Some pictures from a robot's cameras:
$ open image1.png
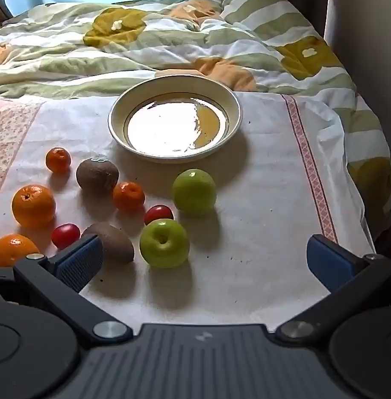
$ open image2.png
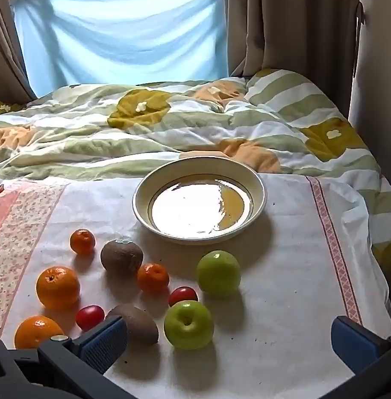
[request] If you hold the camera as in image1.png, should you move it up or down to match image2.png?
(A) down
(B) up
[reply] (B) up
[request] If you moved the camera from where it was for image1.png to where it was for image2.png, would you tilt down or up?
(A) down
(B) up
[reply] (B) up
